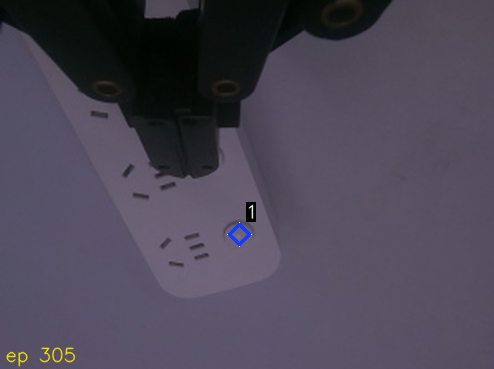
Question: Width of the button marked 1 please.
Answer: Approximately 1.4 centimetres.

